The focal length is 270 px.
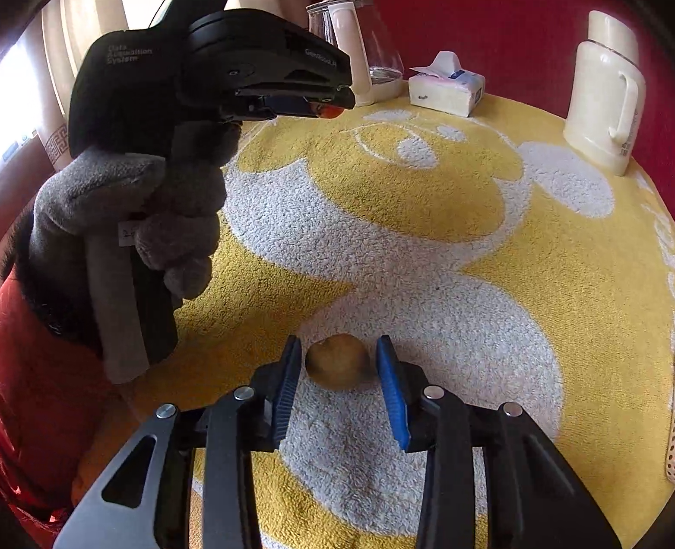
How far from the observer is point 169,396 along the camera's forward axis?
0.122 m

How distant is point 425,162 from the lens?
224mm

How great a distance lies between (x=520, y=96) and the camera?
21.23 inches

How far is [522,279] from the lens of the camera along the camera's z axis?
137mm

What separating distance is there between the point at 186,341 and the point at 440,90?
403mm

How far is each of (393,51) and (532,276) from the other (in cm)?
40.2

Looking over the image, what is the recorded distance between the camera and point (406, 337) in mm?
130

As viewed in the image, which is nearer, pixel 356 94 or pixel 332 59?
pixel 332 59

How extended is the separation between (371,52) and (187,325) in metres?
0.426

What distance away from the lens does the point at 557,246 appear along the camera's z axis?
0.146 m

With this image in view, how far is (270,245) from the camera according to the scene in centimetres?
18.7

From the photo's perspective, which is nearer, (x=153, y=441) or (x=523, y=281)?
(x=153, y=441)

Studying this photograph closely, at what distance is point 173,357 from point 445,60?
0.514 metres

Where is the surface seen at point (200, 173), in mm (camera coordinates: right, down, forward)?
(-56, -41, 92)

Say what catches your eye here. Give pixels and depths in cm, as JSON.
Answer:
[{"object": "tomato", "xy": [331, 112], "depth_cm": 17.8}, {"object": "round yellow-brown fruit", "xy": [337, 363], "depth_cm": 10.8}]

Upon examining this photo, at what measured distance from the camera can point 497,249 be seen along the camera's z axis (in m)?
0.154

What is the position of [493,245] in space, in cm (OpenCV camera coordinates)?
(10.5, -2.0, 15.6)

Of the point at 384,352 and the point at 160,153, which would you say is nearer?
the point at 160,153
